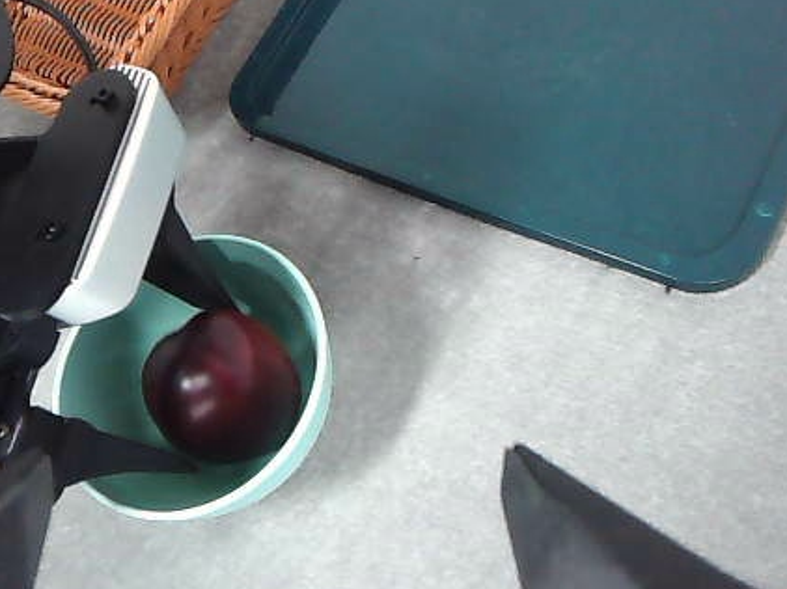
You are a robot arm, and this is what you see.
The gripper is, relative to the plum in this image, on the right.
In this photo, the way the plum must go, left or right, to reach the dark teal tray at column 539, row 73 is right.
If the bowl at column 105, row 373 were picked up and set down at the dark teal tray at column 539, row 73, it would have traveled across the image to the right.
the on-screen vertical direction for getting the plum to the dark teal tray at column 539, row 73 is up
